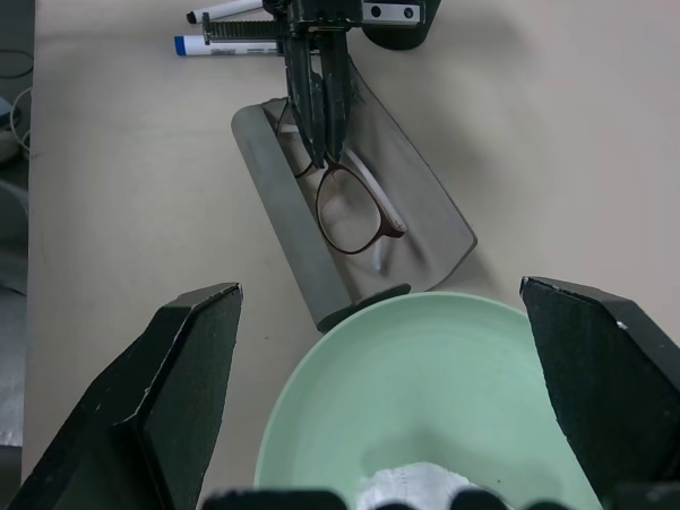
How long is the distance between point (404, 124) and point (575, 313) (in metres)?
0.233

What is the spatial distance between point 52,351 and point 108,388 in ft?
0.600

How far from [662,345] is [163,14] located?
365mm

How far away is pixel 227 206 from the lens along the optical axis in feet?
0.832

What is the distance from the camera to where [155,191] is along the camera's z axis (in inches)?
10.05

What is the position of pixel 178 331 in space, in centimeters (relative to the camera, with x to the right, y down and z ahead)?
(-2.6, 1.3, 7.2)

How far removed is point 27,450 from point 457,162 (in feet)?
0.899

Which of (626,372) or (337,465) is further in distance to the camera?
(337,465)

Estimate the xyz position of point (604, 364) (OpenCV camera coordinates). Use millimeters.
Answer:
(44, 18, 75)

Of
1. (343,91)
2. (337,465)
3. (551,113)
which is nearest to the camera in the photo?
(337,465)

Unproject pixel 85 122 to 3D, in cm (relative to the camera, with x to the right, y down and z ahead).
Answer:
(-15.8, -8.2, 27.1)

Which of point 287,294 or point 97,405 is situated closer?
point 97,405

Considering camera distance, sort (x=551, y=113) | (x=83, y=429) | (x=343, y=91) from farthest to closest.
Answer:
(x=551, y=113)
(x=343, y=91)
(x=83, y=429)

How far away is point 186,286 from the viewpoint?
0.232m

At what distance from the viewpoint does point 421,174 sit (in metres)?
0.269

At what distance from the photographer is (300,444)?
20.3 cm

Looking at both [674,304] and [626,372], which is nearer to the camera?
[626,372]

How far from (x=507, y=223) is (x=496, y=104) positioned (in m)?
0.101

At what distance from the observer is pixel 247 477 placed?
0.196m

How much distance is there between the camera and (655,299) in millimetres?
265

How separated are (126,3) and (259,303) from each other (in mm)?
258

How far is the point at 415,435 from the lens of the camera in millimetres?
210

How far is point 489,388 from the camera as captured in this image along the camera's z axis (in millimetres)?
226
